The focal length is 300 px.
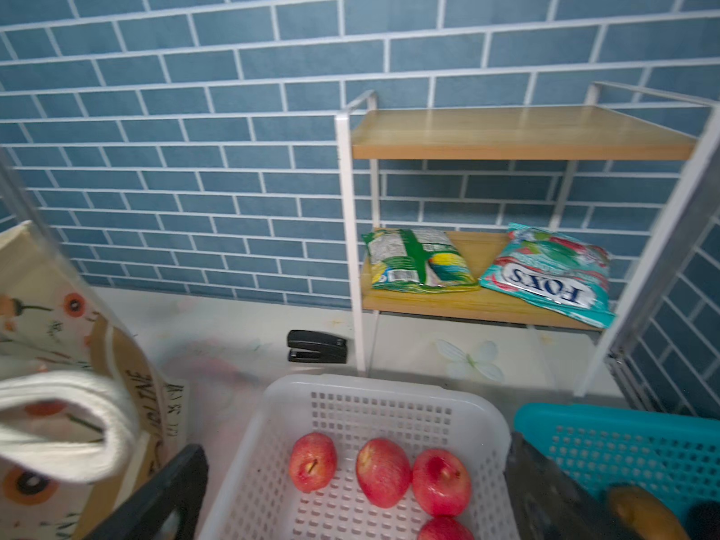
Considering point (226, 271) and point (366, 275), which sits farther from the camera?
point (226, 271)

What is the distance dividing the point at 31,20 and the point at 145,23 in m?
0.197

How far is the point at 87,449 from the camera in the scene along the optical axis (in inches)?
5.21

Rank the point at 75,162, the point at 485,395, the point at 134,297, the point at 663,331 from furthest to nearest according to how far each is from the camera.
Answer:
the point at 134,297
the point at 75,162
the point at 663,331
the point at 485,395

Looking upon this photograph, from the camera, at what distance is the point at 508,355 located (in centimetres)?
52.2

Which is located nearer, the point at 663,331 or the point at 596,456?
the point at 596,456

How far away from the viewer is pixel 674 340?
471 millimetres

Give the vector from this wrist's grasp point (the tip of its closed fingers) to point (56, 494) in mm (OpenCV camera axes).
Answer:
(-216, 97, 113)

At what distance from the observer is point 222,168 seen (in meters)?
0.543

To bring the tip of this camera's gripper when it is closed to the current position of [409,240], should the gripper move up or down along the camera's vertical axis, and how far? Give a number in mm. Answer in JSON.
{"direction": "up", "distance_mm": 91}

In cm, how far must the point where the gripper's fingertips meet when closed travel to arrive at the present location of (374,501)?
28.3

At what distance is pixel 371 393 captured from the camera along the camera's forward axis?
0.351m

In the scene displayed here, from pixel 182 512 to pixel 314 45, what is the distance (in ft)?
1.629

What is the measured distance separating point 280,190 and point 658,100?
0.542 meters

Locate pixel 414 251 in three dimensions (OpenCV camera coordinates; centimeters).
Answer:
(7.2, -2.1, 41.1)

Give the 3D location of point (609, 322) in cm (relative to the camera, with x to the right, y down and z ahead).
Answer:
(26.4, 5.2, 32.9)

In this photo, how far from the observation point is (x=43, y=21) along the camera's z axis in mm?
466

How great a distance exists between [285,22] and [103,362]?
1.497 feet

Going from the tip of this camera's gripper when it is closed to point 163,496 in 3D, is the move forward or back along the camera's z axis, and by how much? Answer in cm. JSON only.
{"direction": "back", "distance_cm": 2.3}

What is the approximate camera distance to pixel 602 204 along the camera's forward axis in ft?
1.565

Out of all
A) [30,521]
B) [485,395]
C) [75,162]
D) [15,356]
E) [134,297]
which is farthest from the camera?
[134,297]

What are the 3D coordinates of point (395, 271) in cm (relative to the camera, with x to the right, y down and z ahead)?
(4.4, 0.3, 38.1)

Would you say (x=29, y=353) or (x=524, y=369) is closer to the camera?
(x=29, y=353)

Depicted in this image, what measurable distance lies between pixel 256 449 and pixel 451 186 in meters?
0.428

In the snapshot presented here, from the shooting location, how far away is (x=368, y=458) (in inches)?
12.77

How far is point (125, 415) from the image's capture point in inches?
5.40

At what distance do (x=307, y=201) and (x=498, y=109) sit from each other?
0.320 meters
